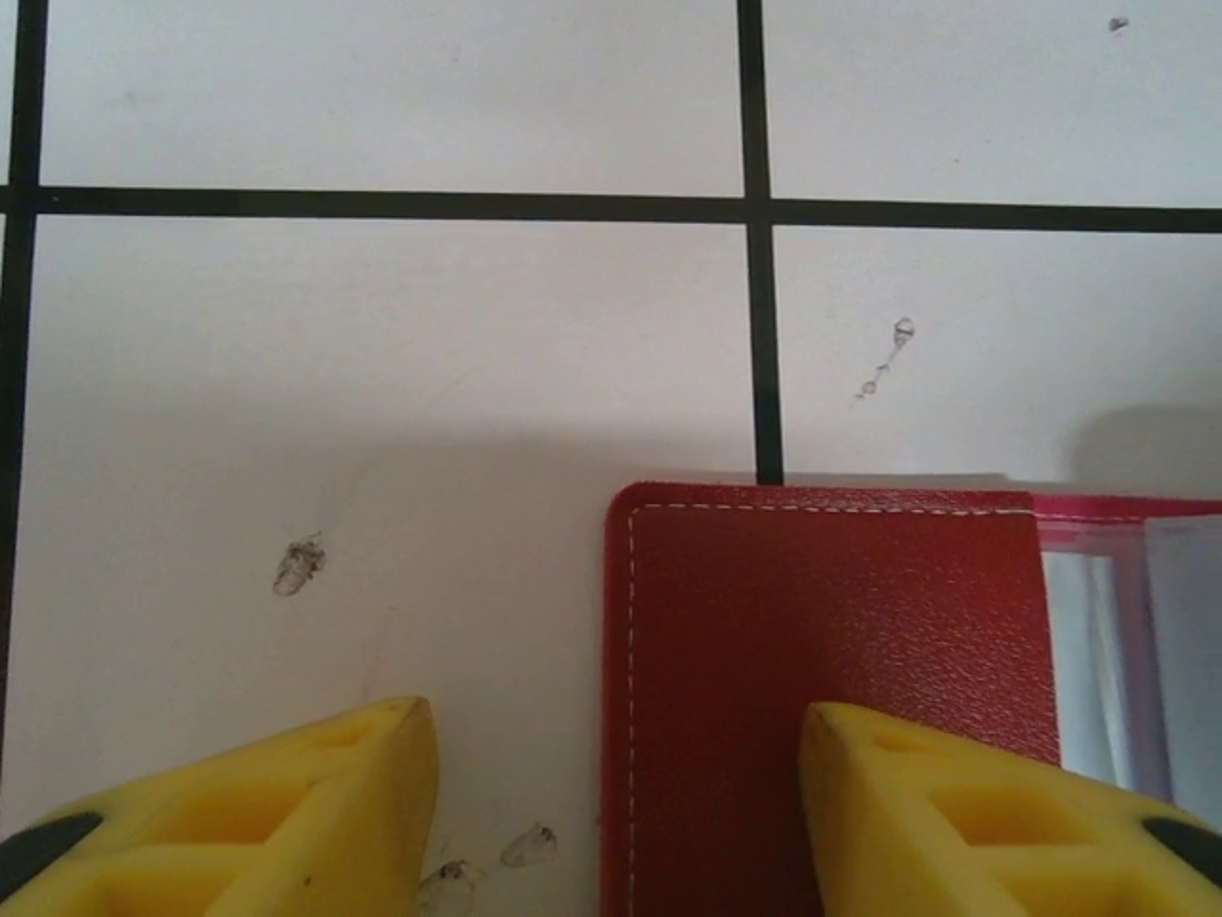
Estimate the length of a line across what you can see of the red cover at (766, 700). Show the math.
True size ≈ 5.8 cm
Edges: (604, 700), (1053, 700)
Size in pixels = 1053 - 604 = 449 px
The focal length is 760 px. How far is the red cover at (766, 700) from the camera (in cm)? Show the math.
Distance from the camera = focal length × true size / size in pixels = 760 × 5.8 / 449 = 9.8 cm
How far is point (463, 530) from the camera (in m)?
0.10
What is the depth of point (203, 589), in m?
0.10
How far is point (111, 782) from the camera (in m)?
0.09
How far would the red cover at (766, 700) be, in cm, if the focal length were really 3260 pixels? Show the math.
Distance from the camera = focal length × true size / size in pixels = 3260 × 5.8 / 449 = 42.1 cm
